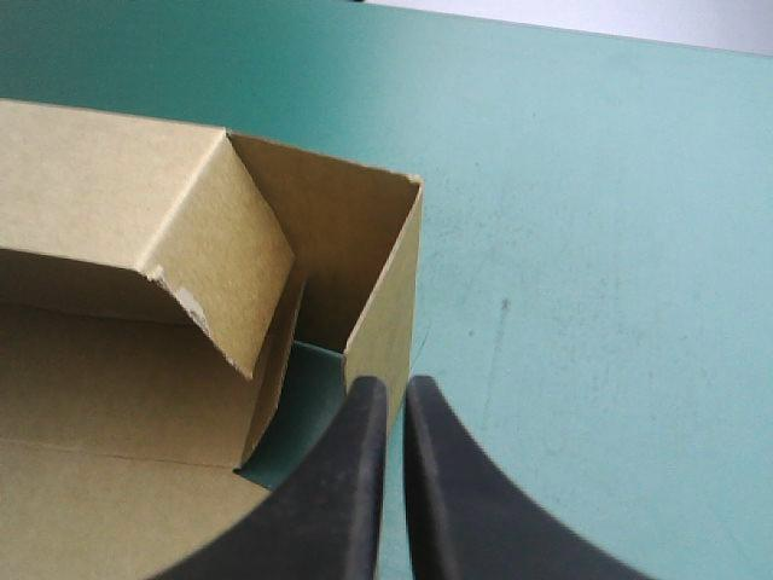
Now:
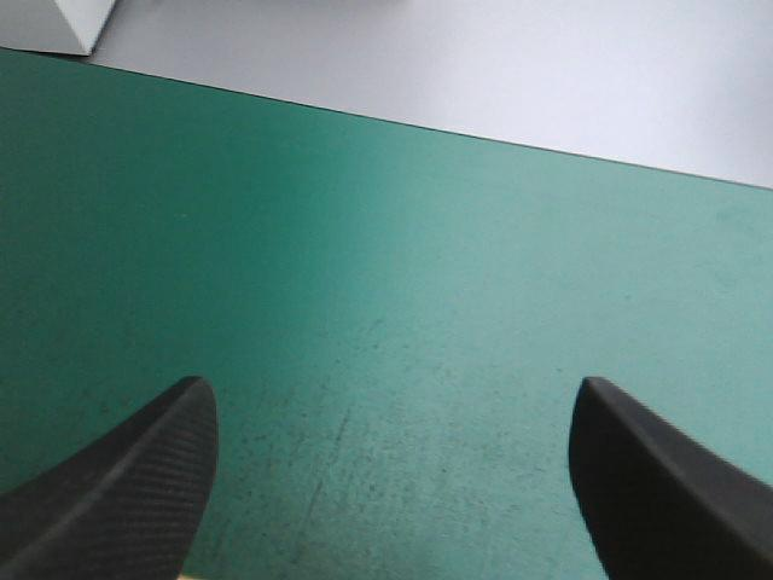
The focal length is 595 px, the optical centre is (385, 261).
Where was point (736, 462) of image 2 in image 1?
[622, 213]
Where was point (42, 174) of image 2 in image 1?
[21, 35]
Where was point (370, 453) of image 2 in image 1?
hidden
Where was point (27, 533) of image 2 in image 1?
on the gripper
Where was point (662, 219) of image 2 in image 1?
[563, 62]
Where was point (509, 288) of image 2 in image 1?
[437, 108]
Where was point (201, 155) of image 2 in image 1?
[166, 21]
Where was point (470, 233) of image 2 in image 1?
[404, 73]
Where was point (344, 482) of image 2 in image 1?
hidden
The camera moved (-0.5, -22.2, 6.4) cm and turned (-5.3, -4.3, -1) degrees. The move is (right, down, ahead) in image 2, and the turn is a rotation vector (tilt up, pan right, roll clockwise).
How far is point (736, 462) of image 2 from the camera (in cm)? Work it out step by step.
In image 1: (622, 213)
Lens distortion: small
Corrected for the turn = (622, 213) rotated by (5.3, 4.3, 1) degrees = (680, 159)
Shift in y = 159 - 462 = -303 px
Pixels from centre = 159 - 261 = -102 px
Depth = (focal length * move down - pixels from centre * move ahead) / shift = (595 * (-22.2) - (-102) * 6.4) / (-303) = (-13209 - (-652.8)) / (-303) = -12556.2 / (-303) = 41.4 cm
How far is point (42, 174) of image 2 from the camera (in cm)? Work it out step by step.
In image 1: (21, 35)
Lens distortion: small
Corrected for the turn = (21, 35) rotated by (5.3, 4.3, 1) degrees = (71, -25)
Shift in y = -25 - 174 = -199 px
Pixels from centre = -25 - 261 = -286 px
Depth = (focal length * move down - pixels from centre * move ahead) / shift = (595 * (-22.2) - (-286) * 6.4) / (-199) = (-13209 - (-1830.4)) / (-199) = -11378.6 / (-199) = 57.2 cm
